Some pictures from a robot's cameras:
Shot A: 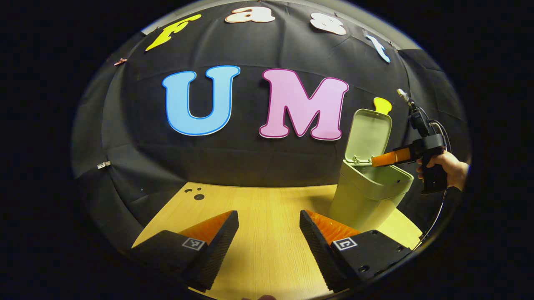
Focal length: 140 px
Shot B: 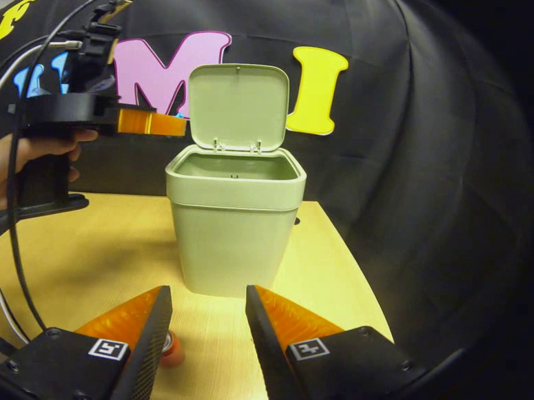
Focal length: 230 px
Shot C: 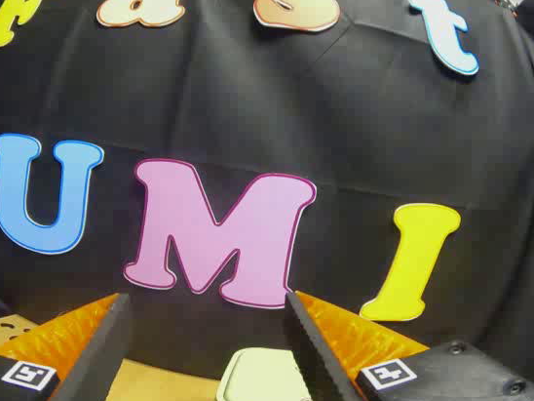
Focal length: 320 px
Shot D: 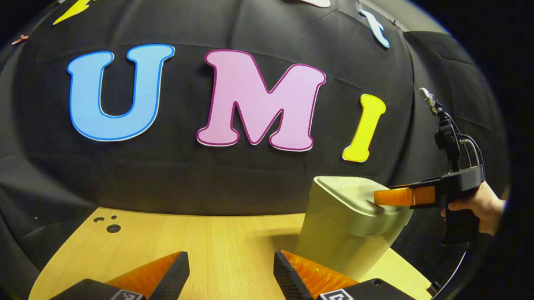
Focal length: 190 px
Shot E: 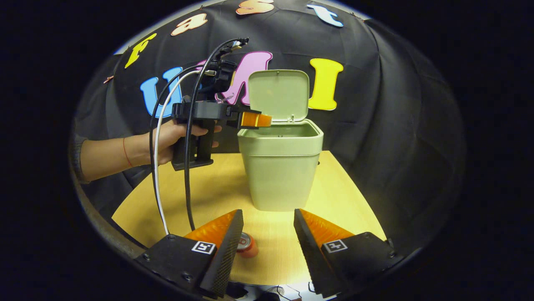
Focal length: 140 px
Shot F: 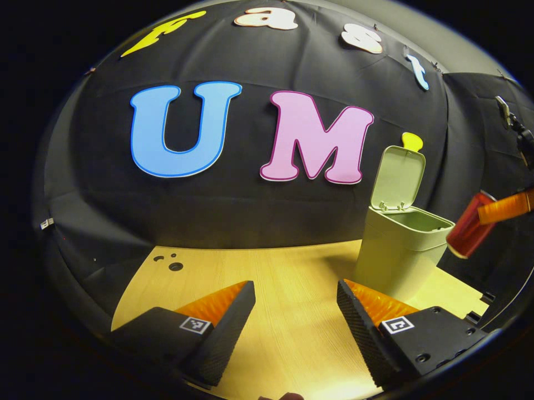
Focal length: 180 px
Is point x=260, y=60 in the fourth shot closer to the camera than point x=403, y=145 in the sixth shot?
Yes.
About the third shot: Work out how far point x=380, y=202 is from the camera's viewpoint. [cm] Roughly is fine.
About 58 cm.
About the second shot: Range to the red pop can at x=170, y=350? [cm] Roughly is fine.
About 19 cm.
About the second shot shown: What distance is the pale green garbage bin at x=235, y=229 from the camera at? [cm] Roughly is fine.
About 32 cm.
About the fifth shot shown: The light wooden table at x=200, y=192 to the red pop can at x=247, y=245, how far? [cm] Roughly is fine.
About 38 cm.
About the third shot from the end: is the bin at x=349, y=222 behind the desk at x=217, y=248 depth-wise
No.
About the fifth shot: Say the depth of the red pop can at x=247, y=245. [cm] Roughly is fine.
About 20 cm.
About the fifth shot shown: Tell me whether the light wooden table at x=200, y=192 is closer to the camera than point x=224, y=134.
Yes.
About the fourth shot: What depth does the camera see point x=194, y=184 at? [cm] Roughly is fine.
About 52 cm.
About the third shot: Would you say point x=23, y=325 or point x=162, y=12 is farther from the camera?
Point x=23, y=325.
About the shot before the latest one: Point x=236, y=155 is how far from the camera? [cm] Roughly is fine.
About 79 cm.
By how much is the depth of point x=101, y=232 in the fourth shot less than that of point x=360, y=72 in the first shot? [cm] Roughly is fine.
6 cm.
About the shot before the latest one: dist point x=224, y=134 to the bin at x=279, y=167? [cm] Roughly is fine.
About 51 cm.
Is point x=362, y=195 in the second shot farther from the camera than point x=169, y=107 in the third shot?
Yes.
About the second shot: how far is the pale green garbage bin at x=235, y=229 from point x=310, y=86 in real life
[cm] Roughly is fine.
About 49 cm.
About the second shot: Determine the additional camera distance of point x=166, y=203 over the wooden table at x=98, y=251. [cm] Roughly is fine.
About 28 cm.
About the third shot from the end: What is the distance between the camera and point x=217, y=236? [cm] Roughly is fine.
About 50 cm.
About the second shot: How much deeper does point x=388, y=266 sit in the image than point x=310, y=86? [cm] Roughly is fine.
About 14 cm.
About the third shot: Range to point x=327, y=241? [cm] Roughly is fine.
About 59 cm.
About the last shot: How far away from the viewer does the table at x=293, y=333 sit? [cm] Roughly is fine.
About 29 cm.
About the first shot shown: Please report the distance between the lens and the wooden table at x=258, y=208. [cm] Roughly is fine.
About 52 cm.
